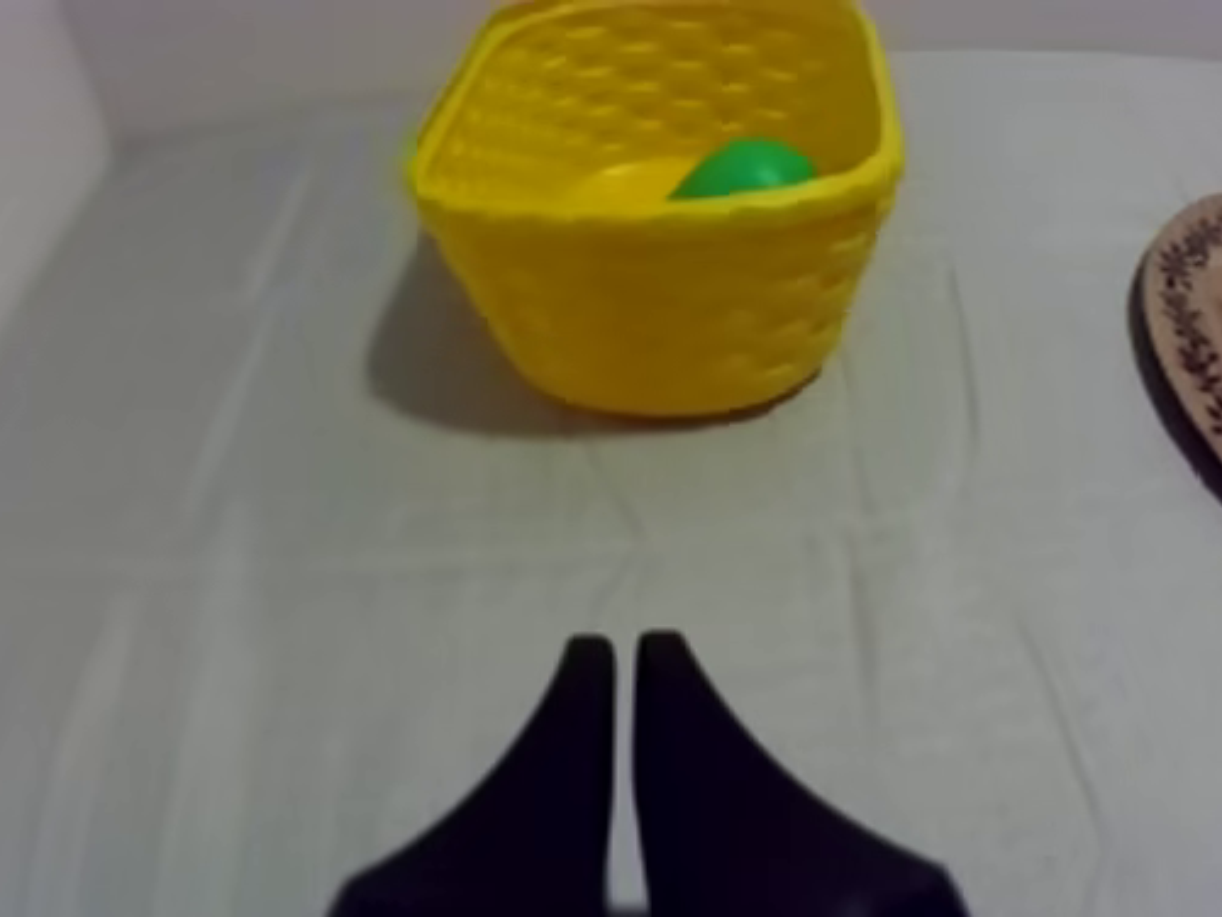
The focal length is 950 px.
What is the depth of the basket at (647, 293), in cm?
34.9
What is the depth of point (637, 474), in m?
0.375
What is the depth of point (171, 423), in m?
0.433
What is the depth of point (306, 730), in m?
0.306
